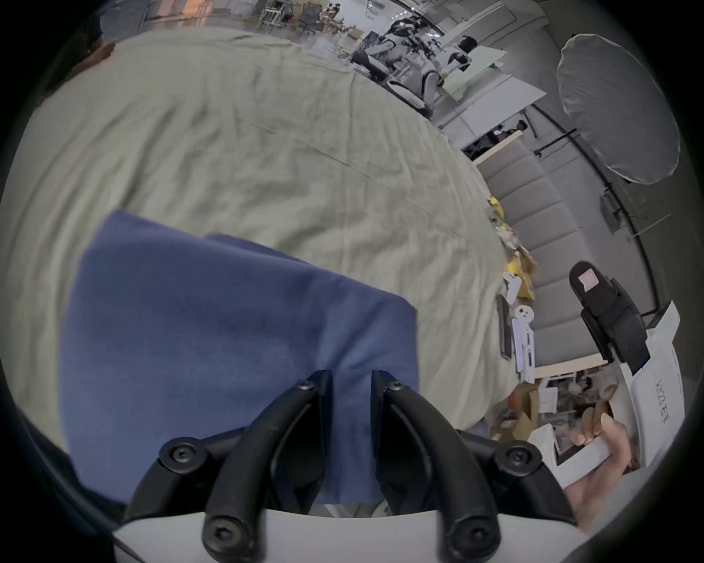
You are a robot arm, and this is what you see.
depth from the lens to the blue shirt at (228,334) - 11.8 cm
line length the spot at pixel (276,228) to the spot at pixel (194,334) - 11.1 cm
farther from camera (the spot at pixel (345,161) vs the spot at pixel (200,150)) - the spot at pixel (345,161)
